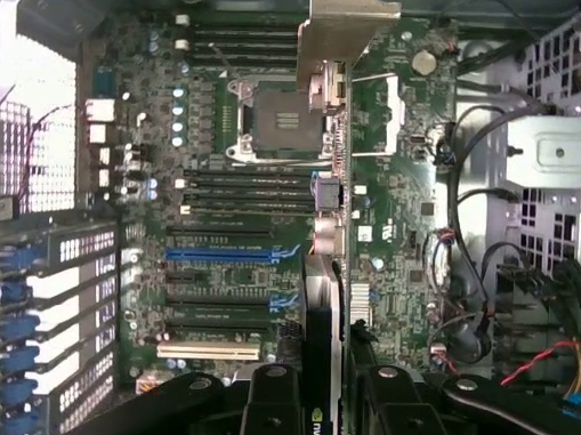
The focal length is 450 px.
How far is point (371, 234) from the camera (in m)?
0.385
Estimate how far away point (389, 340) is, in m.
0.388
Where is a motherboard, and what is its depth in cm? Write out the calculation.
Location: (222, 152)
Opposite edges: (120, 204), (438, 177)
Apparent size = sqrt((438 - 120)**2 + (204 - 177)**2) = 319 px
Physical size ~ 27.4 cm
Depth = focal length * physical size / apparent size = 450 * 27.4 / 319 = 38.7 cm
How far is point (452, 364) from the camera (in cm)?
38.0
